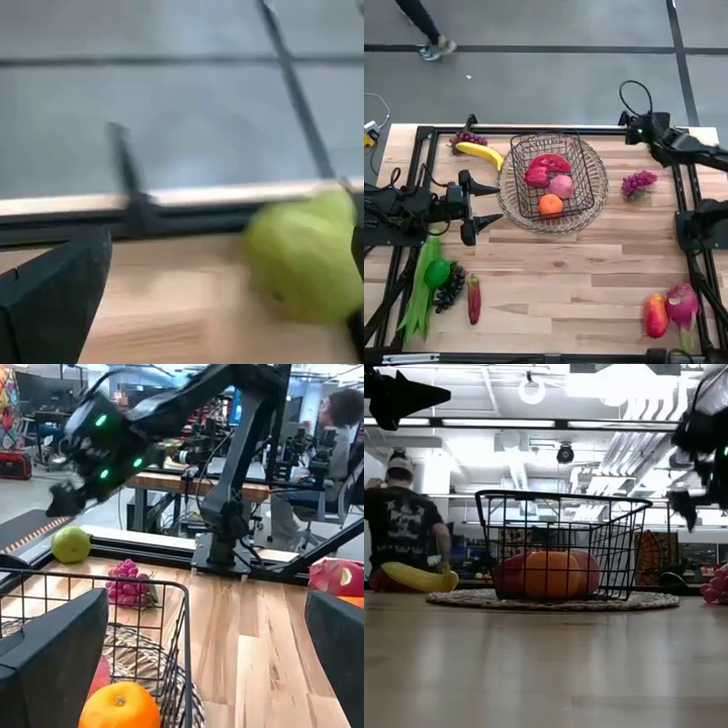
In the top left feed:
Tell me whether the green pear at (308, 256) is above or below the gripper axis in the wrist view, and how far. (Unit: centimeters) Positive means up.
=> -5.2
Along the gripper's axis, how far is the green pear at (308, 256) ahead of the jaws (centimeters)?
=> 6.8
quick check: the green pear at (308, 256) left or right of the tool tip
=> right
